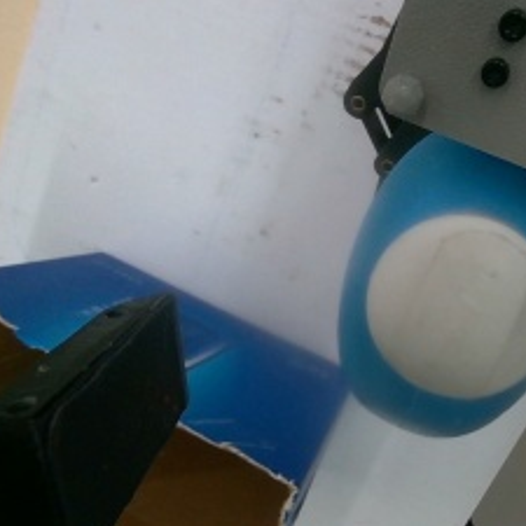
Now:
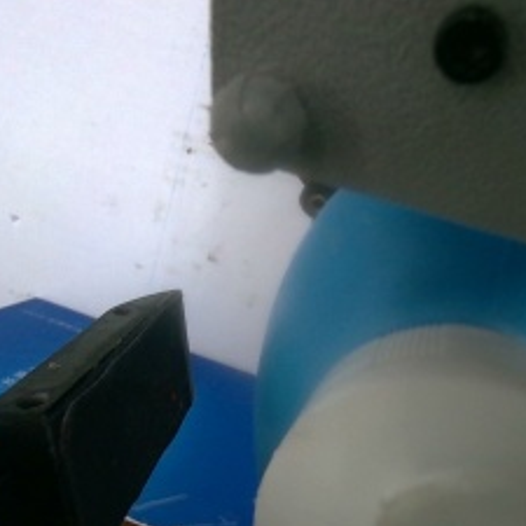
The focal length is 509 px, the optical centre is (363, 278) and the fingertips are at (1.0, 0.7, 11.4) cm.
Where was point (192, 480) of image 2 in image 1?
[238, 410]
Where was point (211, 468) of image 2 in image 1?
[254, 405]
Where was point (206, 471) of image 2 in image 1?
[250, 406]
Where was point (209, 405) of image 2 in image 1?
[251, 358]
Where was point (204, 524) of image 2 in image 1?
[248, 444]
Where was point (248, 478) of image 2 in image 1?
[285, 417]
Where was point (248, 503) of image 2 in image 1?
[287, 435]
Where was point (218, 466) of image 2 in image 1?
[259, 404]
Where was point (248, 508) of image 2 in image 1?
[287, 438]
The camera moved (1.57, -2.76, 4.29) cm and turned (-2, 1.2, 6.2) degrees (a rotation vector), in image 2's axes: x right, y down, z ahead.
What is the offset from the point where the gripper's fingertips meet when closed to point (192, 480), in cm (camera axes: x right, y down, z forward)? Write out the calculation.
In image 1: (238, 410)
Lens distortion: small
Without the rotation = (238, 410) rotated by (2, -1.2, -6.2) degrees = (242, 405)
Parallax in y = 405 − 480 = -75 px
Pixels from centre = 405 − 278 = 127 px
Depth = (focal length × move down − pixels from centre × move ahead) / parallax = (509 × (-2.76) − 127 × 4.29) / (-75) = (-1404.84 − 544.83) / (-75) = -1949.67 / (-75) = 26.0 cm
Right of the camera = (x − centre x) × depth / focal length = (192 − 363) × 26.0 / 509 = -8.7 cm
Down from the camera = (y − centre y) × depth / focal length = (480 − 278) × 26.0 / 509 = 10.3 cm
Offset = (right, down, depth) − fingertips = (-8.7, 10.3, 26.0) − (1.0, 0.7, 11.4) = (-9.7, 9.6, 14.6) cm
Would closing now pinch that exact spot? no
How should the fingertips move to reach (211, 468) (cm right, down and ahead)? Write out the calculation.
In image 1: (254, 405)
Lens distortion: small
Without the rotation = (254, 405) rotated by (2, -1.2, -6.2) degrees = (257, 398)
Parallax in y = 398 − 468 = -70 px
Pixels from centre = 398 − 278 = 120 px
Depth = (focal length × move down − pixels from centre × move ahead) / parallax = (509 × (-2.76) − 120 × 4.29) / (-70) = (-1404.84 − 514.8) / (-70) = -1919.64 / (-70) = 27.4 cm
Right of the camera = (x − centre x) × depth / focal length = (211 − 363) × 27.4 / 509 = -8.2 cm
Down from the camera = (y − centre y) × depth / focal length = (468 − 278) × 27.4 / 509 = 10.2 cm
Offset = (right, down, depth) − fingertips = (-8.2, 10.2, 27.4) − (1.0, 0.7, 11.4) = (-9.2, 9.5, 16.0) cm
Would closing now pinch that exact spot? no
